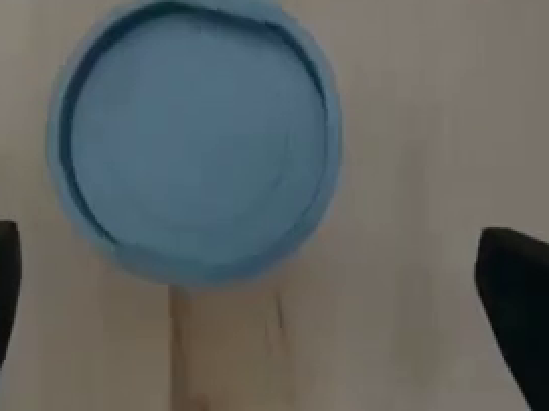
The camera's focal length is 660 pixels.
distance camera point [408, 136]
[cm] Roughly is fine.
20
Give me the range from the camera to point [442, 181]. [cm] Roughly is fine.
20
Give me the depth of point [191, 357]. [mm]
190
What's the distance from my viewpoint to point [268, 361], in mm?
190
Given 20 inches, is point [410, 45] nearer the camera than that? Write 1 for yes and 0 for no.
1
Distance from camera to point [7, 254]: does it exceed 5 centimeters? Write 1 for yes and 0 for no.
1
